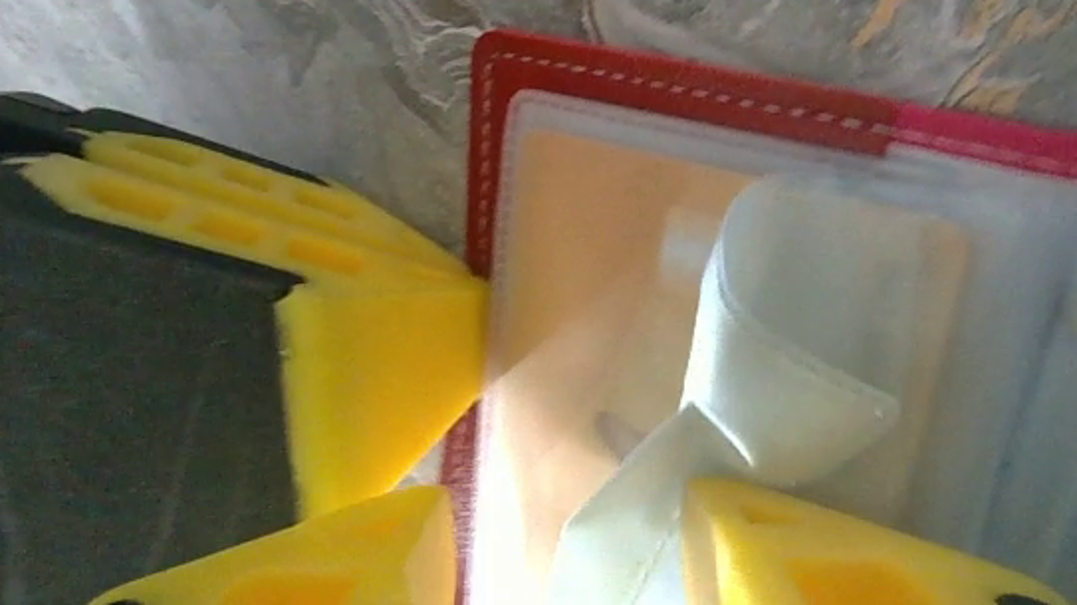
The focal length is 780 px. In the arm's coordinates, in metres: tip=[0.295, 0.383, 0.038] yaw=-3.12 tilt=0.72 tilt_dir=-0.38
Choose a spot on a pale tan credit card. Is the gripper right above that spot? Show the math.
Pale tan credit card: at (596, 244)
Where the gripper would land: (587, 504)
Gap right in the picture ≈ -0.004 m
Gap up in the picture ≈ 0.030 m
Picture right, in the arm's axes = (cos(yaw), sin(yaw)) = (cos(-3.12), sin(-3.12)) = (-1.000, -0.022)
Picture up, in the arm's axes = (-sin(yaw), cos(yaw)) = (0.022, -1.000)
Move = gap right · picture right + gap up · picture up = -0.004 · (-1.000, -0.022) + 0.030 · (0.022, -1.000) = (0.005, -0.030) m
Goal = tip + move = (0.295, 0.383) + (0.005, -0.030) = (0.300, 0.353) m
Distance to move = √(0.005² + (-0.030)²) = 0.030 m
Lined up (within 0.02 m)? 0.030 ≥ 0.02, so no
